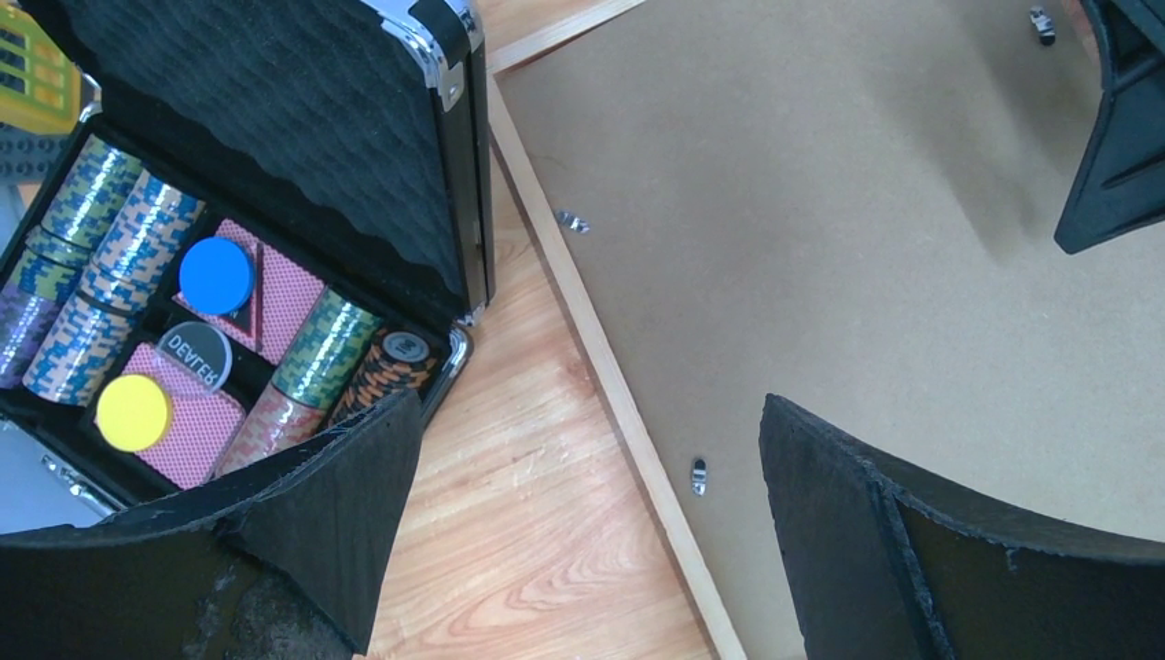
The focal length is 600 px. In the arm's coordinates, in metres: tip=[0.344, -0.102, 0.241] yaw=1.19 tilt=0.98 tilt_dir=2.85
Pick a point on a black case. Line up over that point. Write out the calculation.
Black case: at (297, 109)
Going straight down, the gripper lands at: (634, 392)
Offset right in the image: about -0.150 m
Offset up in the image: about 0.130 m
Image right, in the arm's axes = (cos(yaw), sin(yaw)) = (cos(1.19), sin(1.19)) = (0.372, 0.928)
Image up, in the arm's axes = (-sin(yaw), cos(yaw)) = (-0.928, 0.372)
Move = offset right * image right + offset up * image up = -0.150 * (0.372, 0.928) + 0.130 * (-0.928, 0.372) = (-0.176, -0.091) m
New position = tip + move = (0.344, -0.102) + (-0.176, -0.091) = (0.168, -0.193) m
Length of the move = sqrt((-0.176)^2 + (-0.091)^2) = 0.198 m
Lined up to begin with (within 0.02 m)? 0.198 >= 0.02, so no
